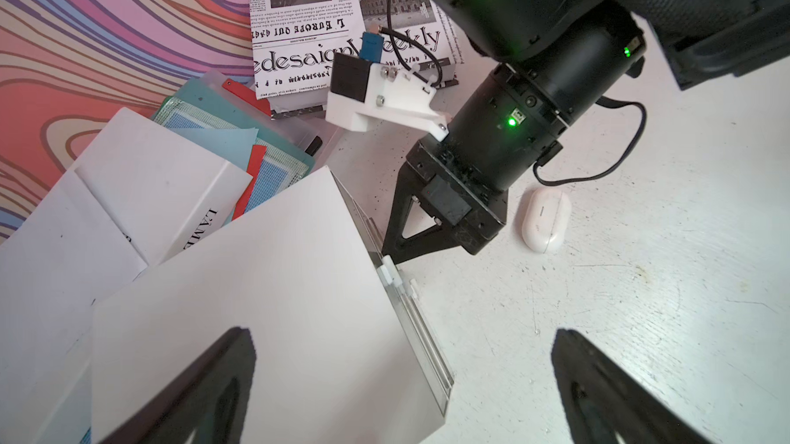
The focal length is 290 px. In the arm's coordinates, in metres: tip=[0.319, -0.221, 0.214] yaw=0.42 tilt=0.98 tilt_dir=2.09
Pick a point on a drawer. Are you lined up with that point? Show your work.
Drawer: pixel (267, 308)
Where the gripper would land if lowered vertically: (448, 350)
Offset right in the image ≈ -0.095 m
Offset up in the image ≈ 0.020 m
Image right, in the arm's axes = (cos(yaw), sin(yaw)) = (cos(0.42), sin(0.42)) = (0.913, 0.408)
Image up, in the arm's axes = (-sin(yaw), cos(yaw)) = (-0.408, 0.913)
Move = offset right × image right + offset up × image up = -0.095 × (0.913, 0.408) + 0.020 × (-0.408, 0.913) = (-0.095, -0.020) m
Goal = tip + move = (0.319, -0.221) + (-0.095, -0.020) = (0.224, -0.241) m
Distance to move = √((-0.095)² + (-0.020)²) = 0.097 m
Lined up (within 0.02 m)? 0.097 ≥ 0.02, so no
